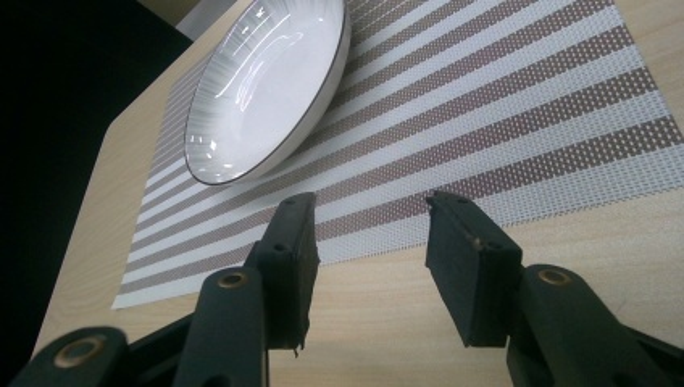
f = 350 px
**Question:** What's the distance from my viewpoint to the spot at pixel (655, 49)? (in cm) Return JSON.
**Answer:** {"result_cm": 13.1}

**Question:** Estimate the depth separation of the spot at pixel (208, 150) relative to the spot at pixel (600, 70). (in cm) Return JSON.
**Answer:** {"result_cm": 15.2}

**Question:** Checking: how far is the mat located at (365, 126) from the spot at pixel (205, 15)? (in cm) Return JSON.
**Answer:** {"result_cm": 200.7}

**Question:** The mat located at (365, 126) — depth? (in cm) Return JSON.
**Answer:** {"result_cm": 21.5}

